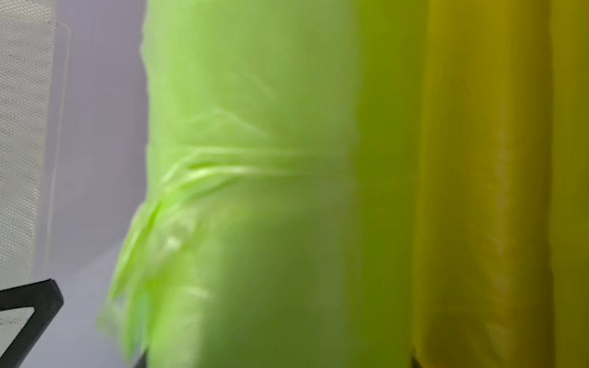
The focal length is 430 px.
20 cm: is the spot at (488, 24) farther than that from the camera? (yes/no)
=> no
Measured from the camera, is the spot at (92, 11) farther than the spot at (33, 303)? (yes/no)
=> yes
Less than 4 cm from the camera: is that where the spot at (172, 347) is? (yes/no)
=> no
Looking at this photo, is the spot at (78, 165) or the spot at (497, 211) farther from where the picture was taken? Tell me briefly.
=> Looks like the spot at (78, 165).
